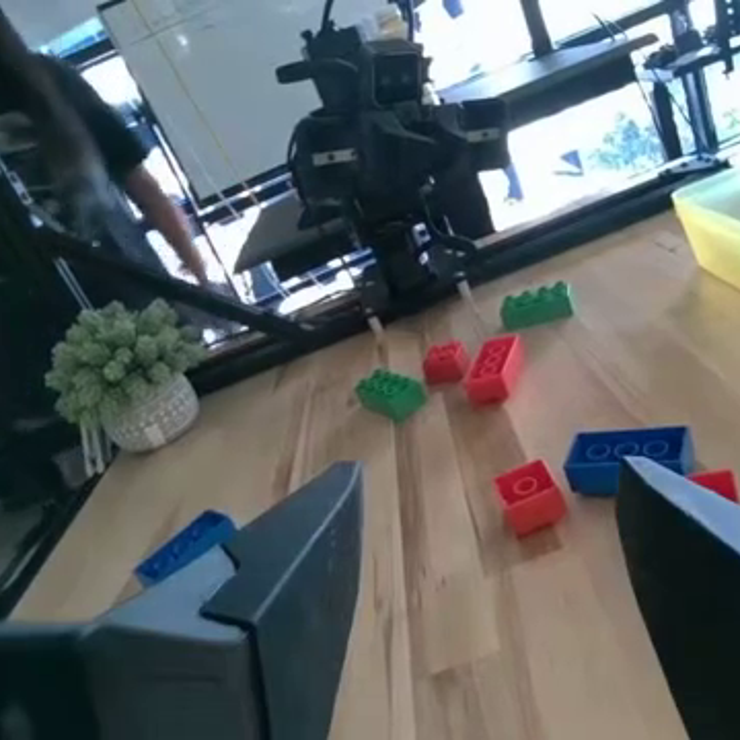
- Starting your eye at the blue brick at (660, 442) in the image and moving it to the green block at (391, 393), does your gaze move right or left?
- left
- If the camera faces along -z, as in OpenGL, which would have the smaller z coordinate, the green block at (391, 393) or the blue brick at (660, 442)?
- the green block
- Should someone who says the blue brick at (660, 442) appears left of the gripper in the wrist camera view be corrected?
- yes
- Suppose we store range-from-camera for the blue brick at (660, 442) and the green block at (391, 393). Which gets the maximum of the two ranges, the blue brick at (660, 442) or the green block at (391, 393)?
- the green block
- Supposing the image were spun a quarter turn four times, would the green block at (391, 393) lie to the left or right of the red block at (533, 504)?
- left
